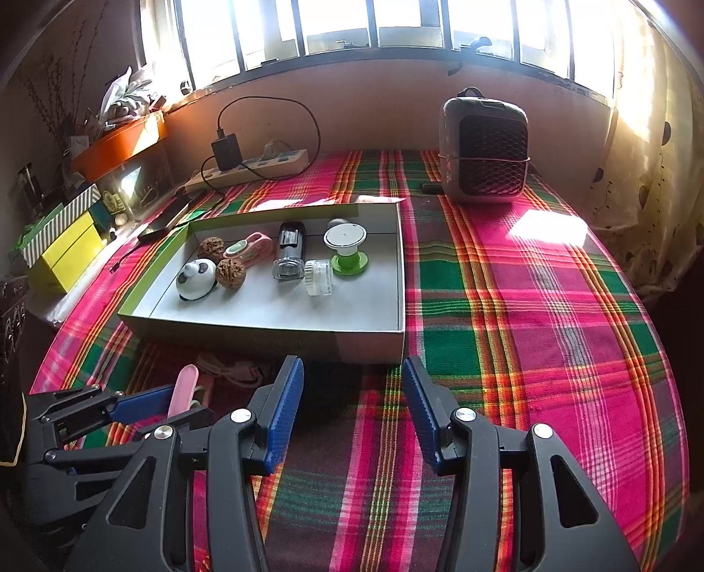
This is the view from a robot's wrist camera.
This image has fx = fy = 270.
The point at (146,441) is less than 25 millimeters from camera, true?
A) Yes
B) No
B)
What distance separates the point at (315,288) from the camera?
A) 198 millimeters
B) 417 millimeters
A)
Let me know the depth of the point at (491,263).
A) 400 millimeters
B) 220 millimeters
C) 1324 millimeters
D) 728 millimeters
B)
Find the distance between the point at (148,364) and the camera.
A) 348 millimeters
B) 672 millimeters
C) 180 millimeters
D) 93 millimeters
C)
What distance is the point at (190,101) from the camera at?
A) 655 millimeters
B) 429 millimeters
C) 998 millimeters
B)
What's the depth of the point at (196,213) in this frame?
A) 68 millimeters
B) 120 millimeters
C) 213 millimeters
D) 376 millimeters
D)
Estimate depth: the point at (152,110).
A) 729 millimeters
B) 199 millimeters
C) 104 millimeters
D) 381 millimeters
D)
